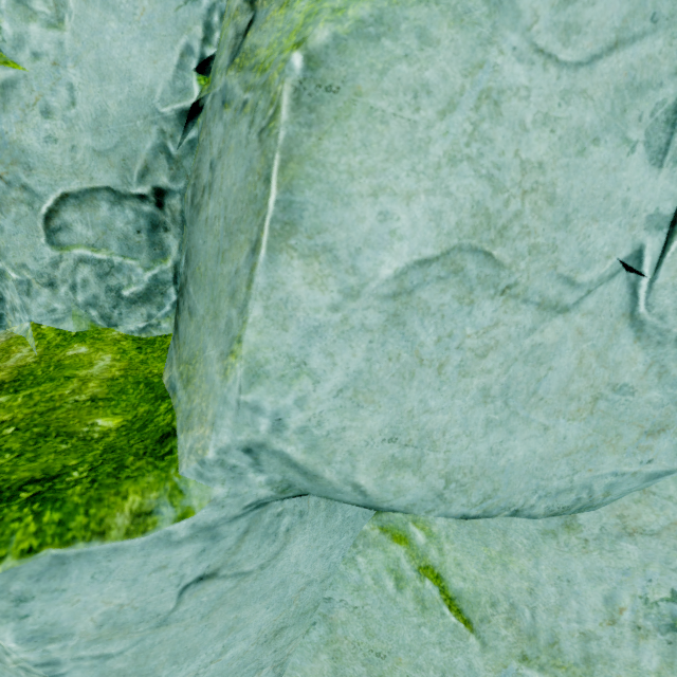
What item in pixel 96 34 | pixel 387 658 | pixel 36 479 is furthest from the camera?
pixel 387 658

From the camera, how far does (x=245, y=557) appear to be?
29.4 inches

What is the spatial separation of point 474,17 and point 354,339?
52 cm

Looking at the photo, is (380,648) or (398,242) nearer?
(398,242)

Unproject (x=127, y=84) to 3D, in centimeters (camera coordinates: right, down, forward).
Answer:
(-48, -58, 77)

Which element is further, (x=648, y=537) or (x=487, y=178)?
(x=648, y=537)

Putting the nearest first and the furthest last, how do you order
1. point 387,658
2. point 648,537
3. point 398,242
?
1. point 398,242
2. point 648,537
3. point 387,658

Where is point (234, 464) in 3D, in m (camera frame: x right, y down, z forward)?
(-0.19, 0.22, 0.60)

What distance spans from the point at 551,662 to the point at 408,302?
1.08m

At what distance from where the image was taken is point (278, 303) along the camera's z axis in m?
0.54

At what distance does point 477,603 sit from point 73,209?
1.52 metres

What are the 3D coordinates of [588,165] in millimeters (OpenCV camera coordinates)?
(427, -295, 578)

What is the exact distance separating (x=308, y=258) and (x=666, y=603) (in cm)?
122

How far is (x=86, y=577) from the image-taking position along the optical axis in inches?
22.0

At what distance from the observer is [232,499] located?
2.06ft

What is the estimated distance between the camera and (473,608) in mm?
963

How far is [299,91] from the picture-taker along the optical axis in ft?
1.63

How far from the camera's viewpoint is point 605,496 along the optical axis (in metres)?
0.82

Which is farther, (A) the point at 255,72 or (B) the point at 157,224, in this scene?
(B) the point at 157,224

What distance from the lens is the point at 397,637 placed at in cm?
98

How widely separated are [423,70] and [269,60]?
25 cm

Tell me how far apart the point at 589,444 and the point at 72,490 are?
3.34 feet

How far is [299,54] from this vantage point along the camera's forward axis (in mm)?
495
